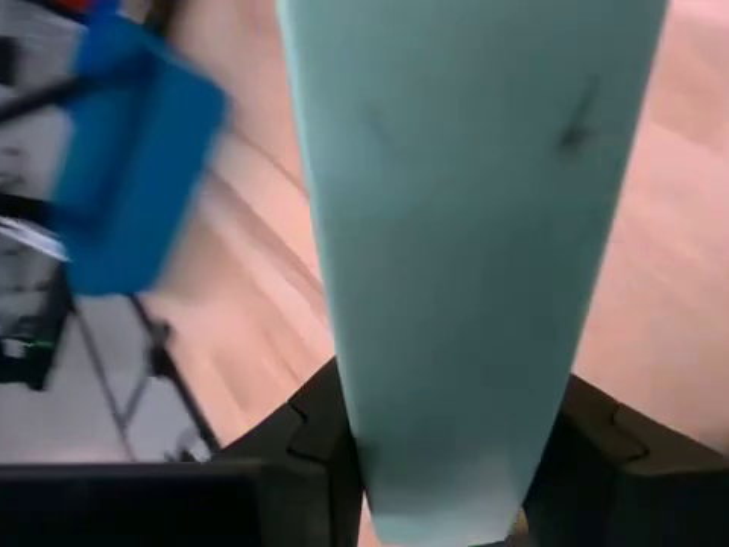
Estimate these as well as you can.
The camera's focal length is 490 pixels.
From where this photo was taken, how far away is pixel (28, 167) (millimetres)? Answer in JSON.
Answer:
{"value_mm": 3317}
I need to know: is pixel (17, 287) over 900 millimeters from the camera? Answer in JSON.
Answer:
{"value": false}
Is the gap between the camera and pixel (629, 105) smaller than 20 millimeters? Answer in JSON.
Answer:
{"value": false}
